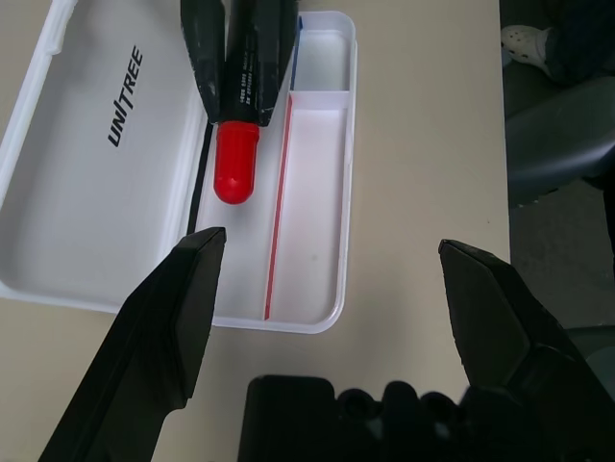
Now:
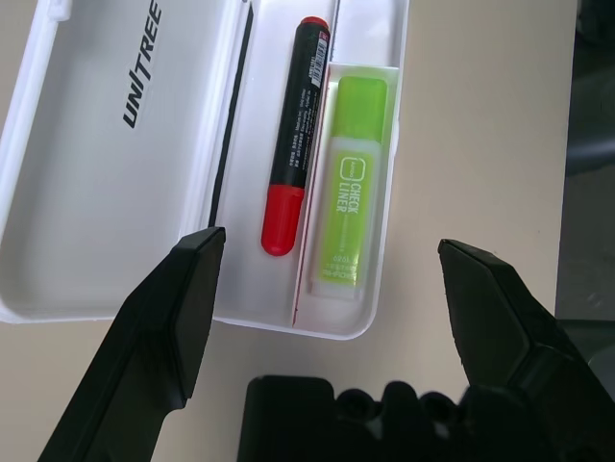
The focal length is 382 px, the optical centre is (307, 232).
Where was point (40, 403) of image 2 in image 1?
[33, 411]
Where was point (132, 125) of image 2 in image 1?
[116, 144]
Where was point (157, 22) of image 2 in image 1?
[138, 64]
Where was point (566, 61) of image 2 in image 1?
[496, 77]
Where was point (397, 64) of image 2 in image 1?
[349, 88]
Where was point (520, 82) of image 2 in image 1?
[458, 97]
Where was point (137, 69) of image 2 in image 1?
[121, 100]
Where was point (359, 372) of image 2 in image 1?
[330, 363]
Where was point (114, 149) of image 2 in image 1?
[99, 164]
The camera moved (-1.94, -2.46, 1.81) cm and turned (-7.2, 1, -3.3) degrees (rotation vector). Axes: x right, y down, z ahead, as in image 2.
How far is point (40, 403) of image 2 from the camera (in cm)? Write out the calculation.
In image 1: (33, 411)
Lens distortion: small
Corrected for the turn = (33, 411) rotated by (7.2, -1, 3.3) degrees = (28, 342)
Shift in y = 342 − 403 = -61 px
Pixels from centre = 342 − 232 = 110 px
Depth = (focal length × move down − pixels from centre × move ahead) ÷ shift = (382 × (-2.46) − 110 × 1.81) ÷ (-61) = (-939.72 − 199.1) ÷ (-61) = -1138.82 ÷ (-61) = 18.7 cm
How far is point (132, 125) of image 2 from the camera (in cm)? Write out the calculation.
In image 1: (116, 144)
Lens distortion: small
Corrected for the turn = (116, 144) rotated by (7.2, -1, 3.3) degrees = (107, 79)
Shift in y = 79 − 125 = -46 px
Pixels from centre = 79 − 232 = -153 px
Depth = (focal length × move down − pixels from centre × move ahead) ÷ shift = (382 × (-2.46) − (-153) × 1.81) ÷ (-46) = (-939.72 − (-276.93)) ÷ (-46) = -662.79 ÷ (-46) = 14.4 cm
